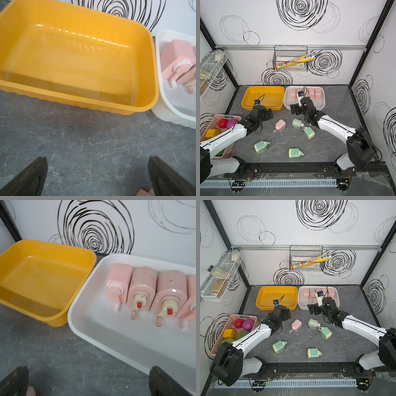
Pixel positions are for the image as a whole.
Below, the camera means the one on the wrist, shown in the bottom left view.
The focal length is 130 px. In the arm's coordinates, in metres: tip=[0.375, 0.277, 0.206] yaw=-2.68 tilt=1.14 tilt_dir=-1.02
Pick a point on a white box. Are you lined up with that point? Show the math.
White box: pixel (75, 317)
Where the gripper would land if lowered vertically: (106, 394)
Offset right in the image ≈ -0.056 m
Offset up in the image ≈ 0.130 m
Image right, in the arm's axes = (cos(yaw), sin(yaw)) = (cos(-2.68), sin(-2.68)) = (-0.895, -0.445)
Image up, in the arm's axes = (-sin(yaw), cos(yaw)) = (0.445, -0.895)
Move = offset right * image right + offset up * image up = -0.056 * (-0.895, -0.445) + 0.130 * (0.445, -0.895) = (0.108, -0.091) m
Goal = tip + move = (0.375, 0.277) + (0.108, -0.091) = (0.483, 0.186) m
Distance to move = sqrt(0.108^2 + (-0.091)^2) = 0.141 m
Lined up (within 0.02 m)? 0.141 >= 0.02, so no
